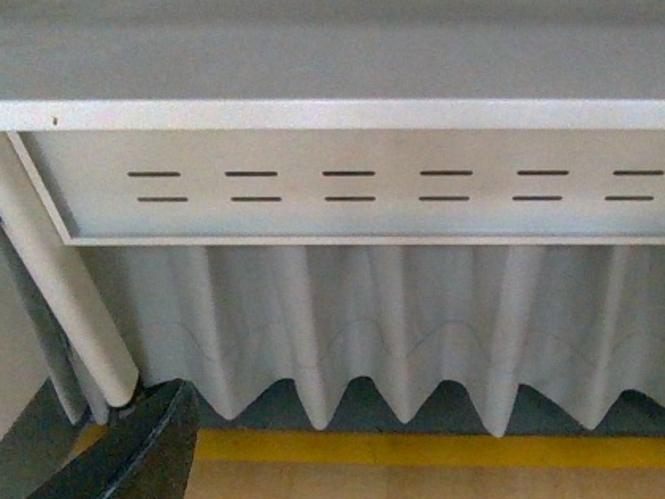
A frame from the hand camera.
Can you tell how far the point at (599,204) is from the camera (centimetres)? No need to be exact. 57 cm
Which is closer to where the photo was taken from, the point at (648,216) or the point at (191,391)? the point at (191,391)
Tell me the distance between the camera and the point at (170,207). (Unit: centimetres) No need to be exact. 59 cm
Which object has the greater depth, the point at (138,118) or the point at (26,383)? the point at (26,383)
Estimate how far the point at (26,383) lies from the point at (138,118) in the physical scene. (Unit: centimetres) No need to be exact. 45 cm
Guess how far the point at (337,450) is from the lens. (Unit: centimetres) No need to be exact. 85 cm
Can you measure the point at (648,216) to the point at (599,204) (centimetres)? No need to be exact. 5 cm
